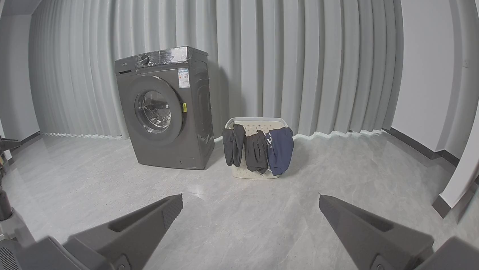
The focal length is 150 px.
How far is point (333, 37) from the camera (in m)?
1.172
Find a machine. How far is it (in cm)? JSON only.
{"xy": [165, 85], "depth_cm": 76.6}
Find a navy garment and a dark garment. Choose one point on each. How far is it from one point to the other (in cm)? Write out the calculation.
Navy garment: pixel (280, 143), depth ≈ 78.1 cm
Dark garment: pixel (255, 143), depth ≈ 79.6 cm
Difference in the image plane ≈ 13.1 cm
Depth difference = 79.6 - 78.1 = 1.5 cm
Total distance = sqrt(difference in the image plane^2 + depth difference^2) = sqrt(13.1^2 + 1.5^2) = 13.2 cm
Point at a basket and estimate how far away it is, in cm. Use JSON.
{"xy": [251, 124], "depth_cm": 107.2}
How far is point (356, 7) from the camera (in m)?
1.026
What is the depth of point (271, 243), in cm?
52.3
